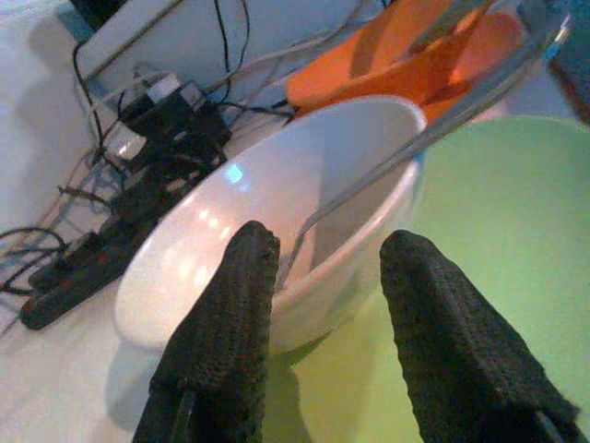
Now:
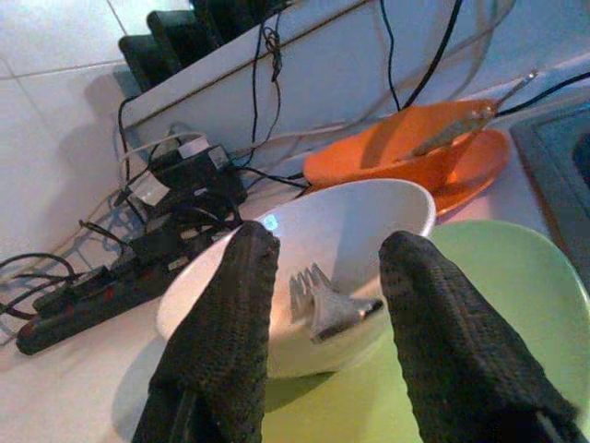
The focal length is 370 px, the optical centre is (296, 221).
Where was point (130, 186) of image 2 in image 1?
[104, 142]
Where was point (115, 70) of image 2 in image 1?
[58, 10]
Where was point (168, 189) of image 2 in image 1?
[145, 139]
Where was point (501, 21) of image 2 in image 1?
out of view
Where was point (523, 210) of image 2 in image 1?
[546, 99]
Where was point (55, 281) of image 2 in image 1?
[47, 253]
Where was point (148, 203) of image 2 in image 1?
[127, 157]
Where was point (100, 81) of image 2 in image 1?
[44, 26]
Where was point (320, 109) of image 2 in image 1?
[296, 20]
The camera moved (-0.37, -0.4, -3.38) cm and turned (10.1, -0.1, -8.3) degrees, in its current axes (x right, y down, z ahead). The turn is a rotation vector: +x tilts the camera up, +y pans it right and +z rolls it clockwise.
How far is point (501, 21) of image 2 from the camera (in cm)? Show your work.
In image 1: out of view, so can't triangulate
Estimated depth: about 43.0 cm
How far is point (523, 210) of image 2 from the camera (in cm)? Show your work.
In image 1: (546, 99)
Lens distortion: small
With the camera's turn undone = (546, 99) rotated by (-10.1, 0.1, 8.3) degrees = (549, 203)
Disparity in x = 549 - 523 = 26 px
Pixels from centre = 549 - 296 = 253 px
Depth = (focal length * move right - pixels from centre * move ahead) / disparity = (370 * (-0.37) - 253 * (-3.38)) / 26 = (-136.9 - (-855.14)) / 26 = 718.24 / 26 = 27.6 cm
